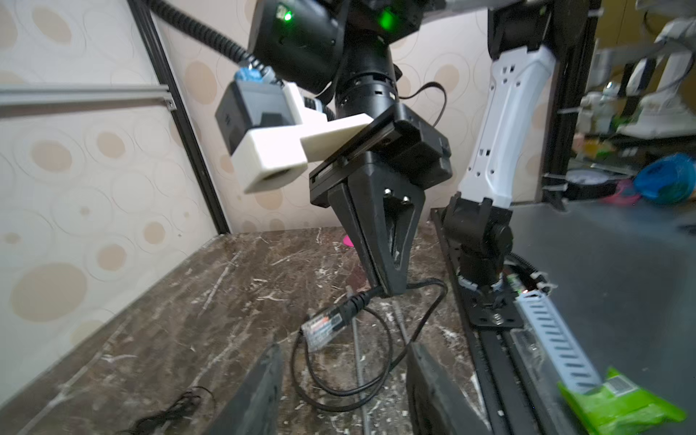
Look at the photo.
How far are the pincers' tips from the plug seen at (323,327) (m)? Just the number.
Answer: 0.035
